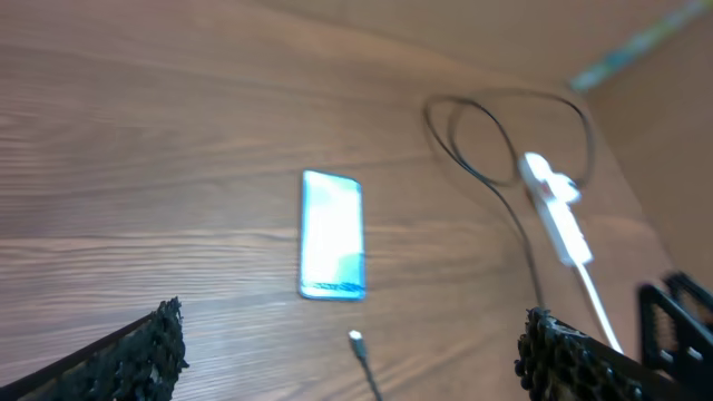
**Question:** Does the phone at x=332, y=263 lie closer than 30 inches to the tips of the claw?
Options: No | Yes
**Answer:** Yes

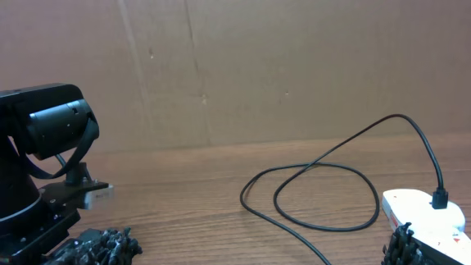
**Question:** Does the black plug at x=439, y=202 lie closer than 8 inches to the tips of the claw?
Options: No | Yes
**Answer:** No

